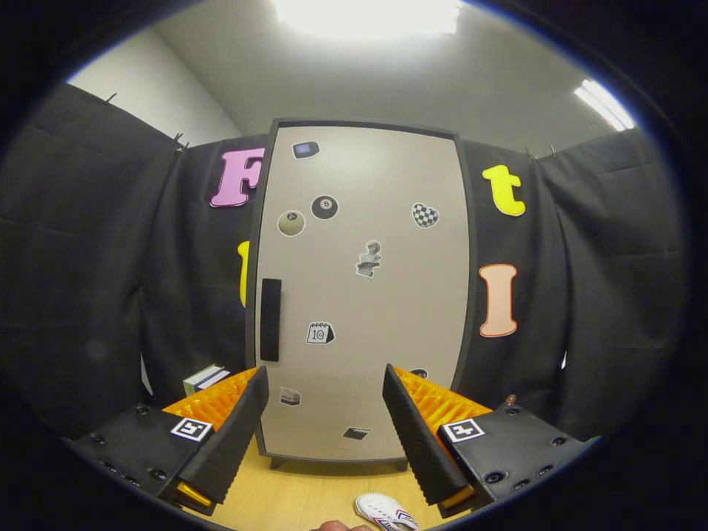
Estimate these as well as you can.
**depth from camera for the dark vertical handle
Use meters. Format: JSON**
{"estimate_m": 0.358}

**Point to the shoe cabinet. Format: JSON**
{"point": [363, 296]}

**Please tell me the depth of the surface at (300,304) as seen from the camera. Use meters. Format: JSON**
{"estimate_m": 0.372}

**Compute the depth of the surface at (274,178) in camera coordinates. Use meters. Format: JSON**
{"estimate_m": 0.392}

